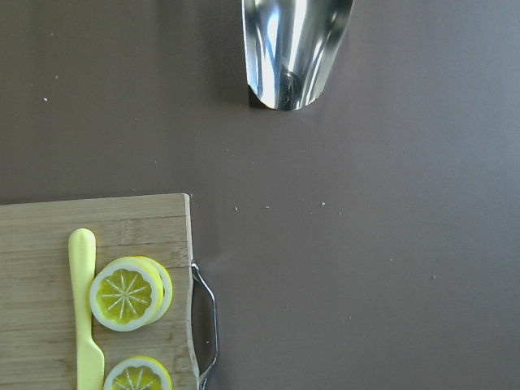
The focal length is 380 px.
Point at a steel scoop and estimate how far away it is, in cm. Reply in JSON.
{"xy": [296, 49], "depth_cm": 33.8}
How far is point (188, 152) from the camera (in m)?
0.353
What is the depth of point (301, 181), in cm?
35.3
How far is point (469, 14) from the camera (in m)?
0.367
